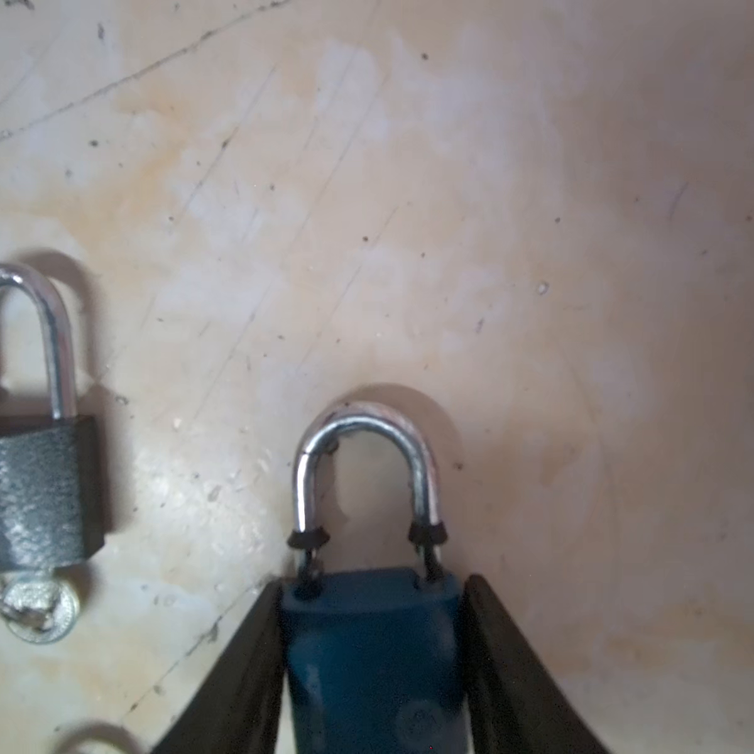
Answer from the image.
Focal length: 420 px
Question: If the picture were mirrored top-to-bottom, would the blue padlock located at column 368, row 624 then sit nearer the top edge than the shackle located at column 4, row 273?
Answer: Yes.

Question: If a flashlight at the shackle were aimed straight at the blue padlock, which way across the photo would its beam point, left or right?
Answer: Right.

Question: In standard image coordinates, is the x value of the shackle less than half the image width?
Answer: Yes.

